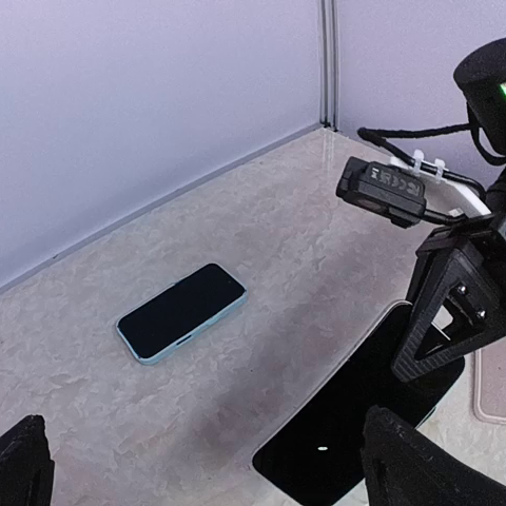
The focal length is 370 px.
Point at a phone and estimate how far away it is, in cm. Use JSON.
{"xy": [166, 322], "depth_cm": 41.9}
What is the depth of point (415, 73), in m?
0.56
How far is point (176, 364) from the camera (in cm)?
39.0
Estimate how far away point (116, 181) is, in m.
0.58
